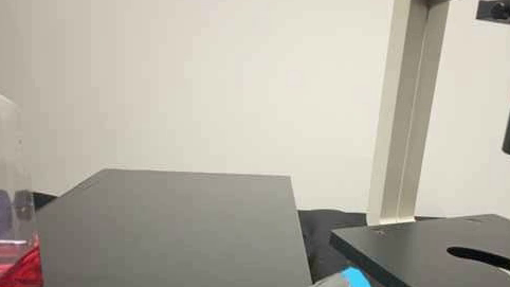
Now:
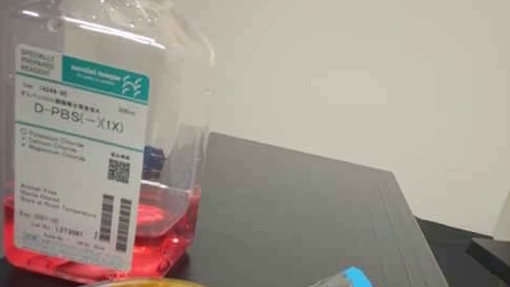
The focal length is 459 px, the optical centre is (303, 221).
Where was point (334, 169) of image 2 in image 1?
[228, 183]
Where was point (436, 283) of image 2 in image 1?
[299, 278]
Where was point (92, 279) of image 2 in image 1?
out of view
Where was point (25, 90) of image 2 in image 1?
out of view
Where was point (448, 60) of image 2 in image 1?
[339, 57]
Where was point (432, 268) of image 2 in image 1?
[299, 264]
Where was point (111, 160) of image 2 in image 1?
out of view
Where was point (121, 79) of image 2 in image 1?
out of view
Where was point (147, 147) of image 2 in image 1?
out of view
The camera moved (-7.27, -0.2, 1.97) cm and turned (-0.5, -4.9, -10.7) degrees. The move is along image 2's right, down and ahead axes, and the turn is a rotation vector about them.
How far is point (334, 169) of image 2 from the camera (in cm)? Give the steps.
Match in image 1: (228, 183)
Lens distortion: small
Corrected for the turn = (228, 183) rotated by (0.5, 4.9, 10.7) degrees = (276, 170)
Shift in x = 276 - 334 = -58 px
Pixels from centre = 276 - 303 = -27 px
Depth = (focal length · move right - pixels from centre · move ahead) / shift = (459 · (-7.27) - (-27) · 1.97) / (-58) = (-3336.93 - (-53.19)) / (-58) = -3283.74 / (-58) = 56.6 cm
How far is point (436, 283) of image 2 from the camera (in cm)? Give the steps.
Match in image 1: (299, 278)
Lens distortion: small
Corrected for the turn = (299, 278) rotated by (0.5, 4.9, 10.7) degrees = (328, 276)
Shift in x = 328 - 436 = -108 px
Pixels from centre = 328 - 303 = 25 px
Depth = (focal length · move right - pixels from centre · move ahead) / shift = (459 · (-7.27) - 25 · 1.97) / (-108) = (-3336.93 - 49.25) / (-108) = -3386.18 / (-108) = 31.4 cm
